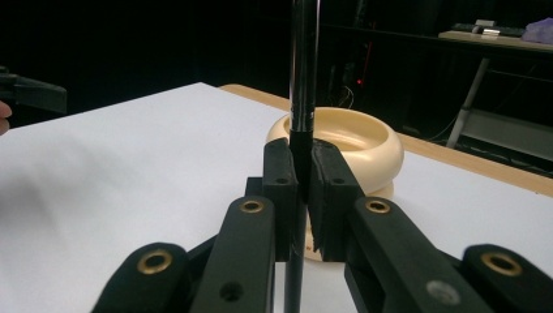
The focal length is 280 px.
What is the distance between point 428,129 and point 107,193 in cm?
188.7

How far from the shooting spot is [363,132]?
243mm

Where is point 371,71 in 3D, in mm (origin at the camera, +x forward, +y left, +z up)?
(1918, -644, 578)

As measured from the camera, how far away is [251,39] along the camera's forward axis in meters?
1.431

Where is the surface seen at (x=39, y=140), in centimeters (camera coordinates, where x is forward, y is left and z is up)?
(39.2, 32.9, 2.2)

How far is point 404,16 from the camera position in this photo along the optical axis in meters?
1.555

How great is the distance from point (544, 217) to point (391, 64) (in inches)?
63.81

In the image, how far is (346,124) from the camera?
24.8 centimetres

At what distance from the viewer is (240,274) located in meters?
0.050

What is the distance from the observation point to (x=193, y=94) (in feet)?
1.880

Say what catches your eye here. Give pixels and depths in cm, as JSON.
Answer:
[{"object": "pen", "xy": [301, 98], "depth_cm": 9.0}]

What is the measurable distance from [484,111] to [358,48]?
2.903 ft

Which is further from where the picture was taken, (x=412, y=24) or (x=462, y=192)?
(x=412, y=24)

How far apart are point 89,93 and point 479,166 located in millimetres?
1215

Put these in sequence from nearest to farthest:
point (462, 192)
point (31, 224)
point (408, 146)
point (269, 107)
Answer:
point (31, 224) → point (462, 192) → point (408, 146) → point (269, 107)

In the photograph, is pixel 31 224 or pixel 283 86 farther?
pixel 283 86

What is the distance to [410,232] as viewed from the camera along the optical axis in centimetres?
6.2

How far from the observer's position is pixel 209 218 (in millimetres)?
269
